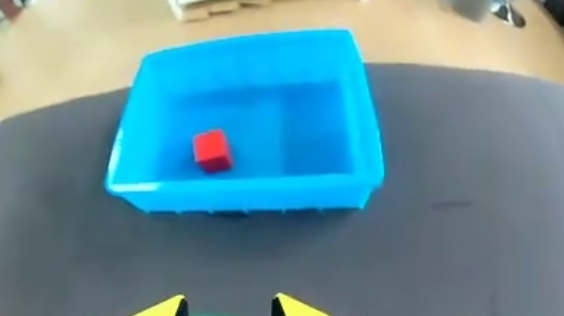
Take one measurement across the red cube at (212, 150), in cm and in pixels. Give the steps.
True size ≈ 3.3 cm
Endpoints: (195, 155), (229, 147)
Size in pixels = sqrt((229 - 195)^2 + (155 - 147)^2) = 35 px
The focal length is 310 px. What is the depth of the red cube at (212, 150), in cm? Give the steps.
Distance from the camera = focal length * true size / size in pixels = 310 * 3.3 / 35 = 29.2 cm
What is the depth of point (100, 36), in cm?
175.9
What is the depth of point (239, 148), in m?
0.316
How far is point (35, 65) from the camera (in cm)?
188.1
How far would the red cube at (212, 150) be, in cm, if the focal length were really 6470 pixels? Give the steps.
Distance from the camera = focal length * true size / size in pixels = 6470 * 3.3 / 35 = 610.0 cm
